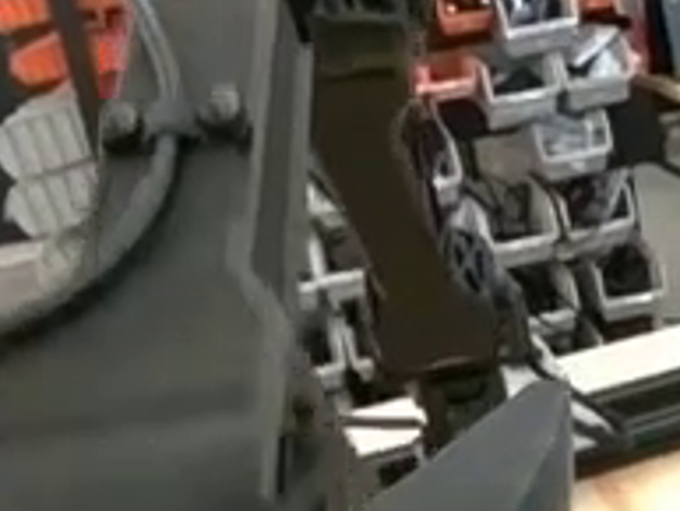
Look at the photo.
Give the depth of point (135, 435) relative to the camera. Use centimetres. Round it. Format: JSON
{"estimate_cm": 22}

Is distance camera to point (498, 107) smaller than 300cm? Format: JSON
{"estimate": true}

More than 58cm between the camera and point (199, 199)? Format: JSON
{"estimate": false}

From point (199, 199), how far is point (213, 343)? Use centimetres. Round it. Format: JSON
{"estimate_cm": 5}

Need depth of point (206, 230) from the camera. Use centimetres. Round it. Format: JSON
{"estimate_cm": 26}

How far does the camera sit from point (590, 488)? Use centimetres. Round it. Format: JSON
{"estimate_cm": 66}

